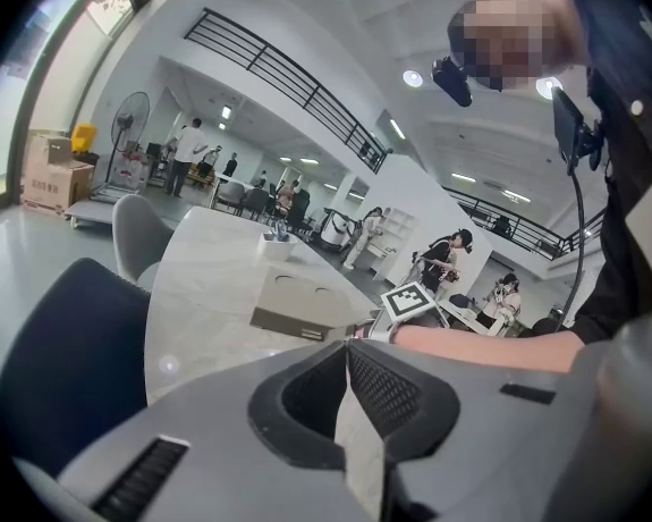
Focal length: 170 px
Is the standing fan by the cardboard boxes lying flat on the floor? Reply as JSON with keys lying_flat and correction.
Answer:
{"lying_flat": false, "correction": "The fan is standing upright."}
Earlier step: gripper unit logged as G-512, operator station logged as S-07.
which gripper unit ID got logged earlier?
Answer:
The gripper unit was logged as G-512.
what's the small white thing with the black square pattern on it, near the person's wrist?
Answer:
It's a square fiducial marker tag.
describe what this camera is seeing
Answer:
A wide-angle gripper view of a bright open workspace with a pale table holding a closed box and a small white pot, a person's arm close by, and several people working in the background under an upper-level railing.
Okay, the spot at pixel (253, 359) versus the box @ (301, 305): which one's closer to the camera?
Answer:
The spot at pixel (253, 359), by the look of it.
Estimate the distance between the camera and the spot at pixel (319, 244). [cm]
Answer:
440 centimeters.
